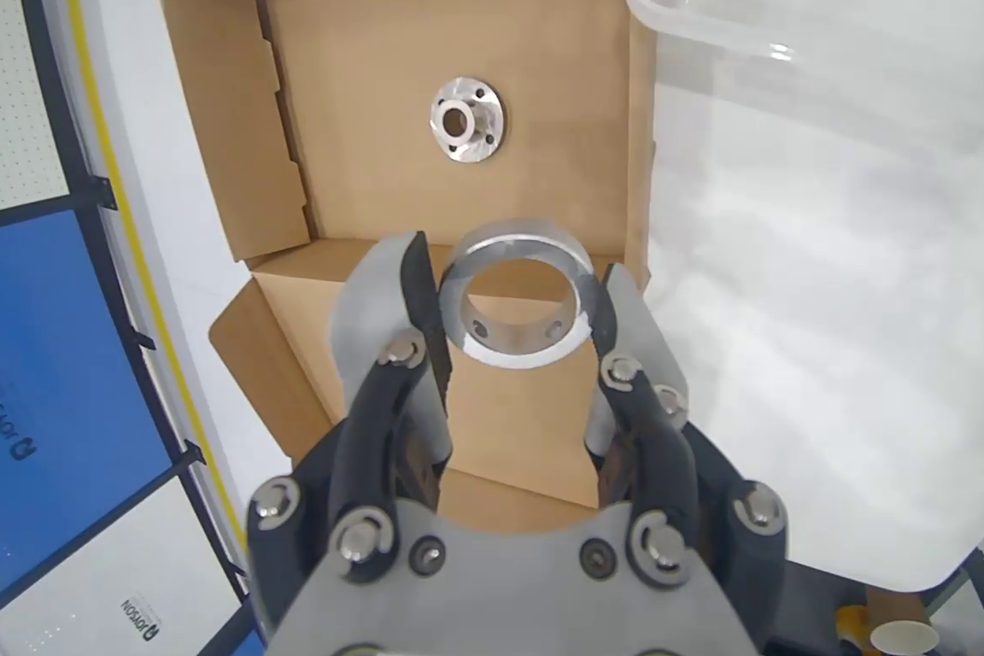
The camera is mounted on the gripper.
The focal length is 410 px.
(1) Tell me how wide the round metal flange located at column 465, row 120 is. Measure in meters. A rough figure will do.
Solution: To grasp the round metal flange located at column 465, row 120, the gripper must open about 0.05 m.
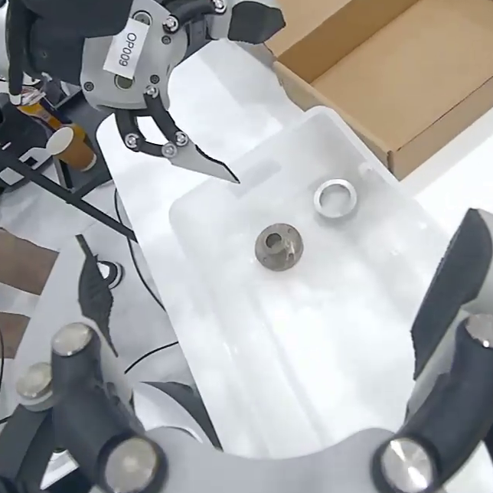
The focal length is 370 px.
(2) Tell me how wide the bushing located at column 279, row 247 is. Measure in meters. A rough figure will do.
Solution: To grasp the bushing located at column 279, row 247, the gripper must open about 0.05 m.
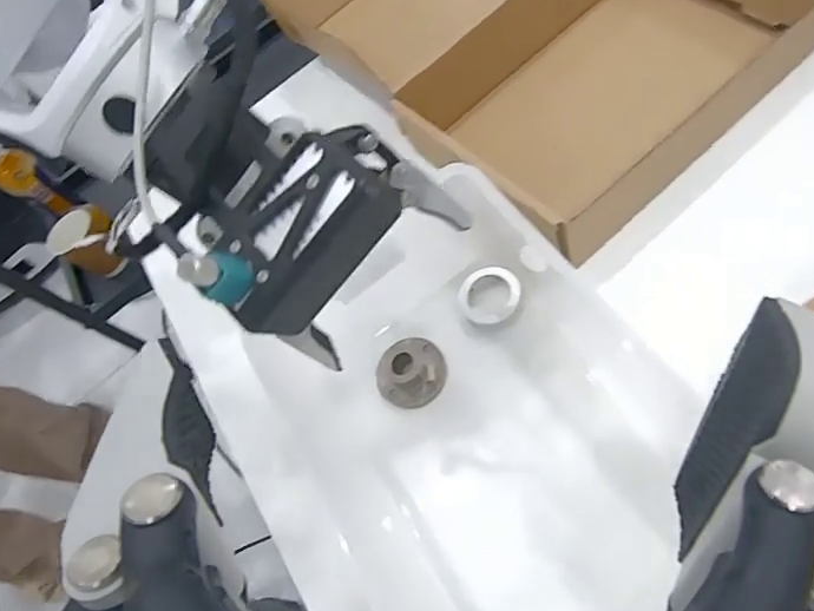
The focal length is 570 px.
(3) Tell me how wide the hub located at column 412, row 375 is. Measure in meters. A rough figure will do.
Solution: To grasp the hub located at column 412, row 375, the gripper must open about 0.05 m.
